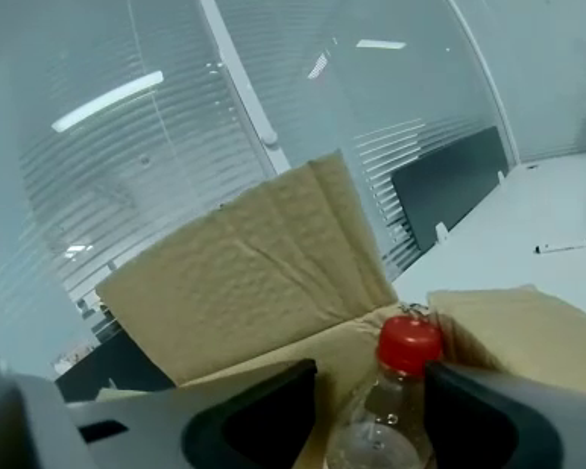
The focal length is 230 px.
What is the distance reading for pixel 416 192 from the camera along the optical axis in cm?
56.2

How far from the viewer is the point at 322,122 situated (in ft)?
1.707

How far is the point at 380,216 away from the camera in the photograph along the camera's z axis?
55.5cm

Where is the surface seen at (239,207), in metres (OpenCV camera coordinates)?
(-0.025, -0.013, 0.110)

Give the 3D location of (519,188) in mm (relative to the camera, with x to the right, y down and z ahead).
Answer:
(844, -201, 596)

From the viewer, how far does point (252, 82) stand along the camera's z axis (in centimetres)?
47.3

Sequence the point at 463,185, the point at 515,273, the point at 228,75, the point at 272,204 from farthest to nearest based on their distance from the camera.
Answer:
1. the point at 463,185
2. the point at 228,75
3. the point at 515,273
4. the point at 272,204

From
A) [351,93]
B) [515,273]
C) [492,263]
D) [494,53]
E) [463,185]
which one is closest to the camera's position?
[515,273]

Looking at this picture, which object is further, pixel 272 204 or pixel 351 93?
pixel 351 93

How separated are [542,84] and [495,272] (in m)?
1.177

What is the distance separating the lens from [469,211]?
651mm

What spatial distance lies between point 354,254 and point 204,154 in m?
0.453

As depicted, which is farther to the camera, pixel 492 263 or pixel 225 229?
pixel 492 263

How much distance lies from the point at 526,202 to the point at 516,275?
414mm

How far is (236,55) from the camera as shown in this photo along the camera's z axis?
0.454 m

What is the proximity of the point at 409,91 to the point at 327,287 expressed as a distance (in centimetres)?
78.0

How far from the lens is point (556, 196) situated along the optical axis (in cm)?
40.7

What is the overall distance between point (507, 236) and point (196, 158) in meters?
0.752

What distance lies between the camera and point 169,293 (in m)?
0.115

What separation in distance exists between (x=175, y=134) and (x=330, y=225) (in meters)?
0.480

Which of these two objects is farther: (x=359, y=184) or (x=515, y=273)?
(x=359, y=184)

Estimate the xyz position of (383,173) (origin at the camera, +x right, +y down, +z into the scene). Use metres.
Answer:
(0.231, -0.165, 0.565)

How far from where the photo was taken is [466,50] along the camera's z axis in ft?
2.549
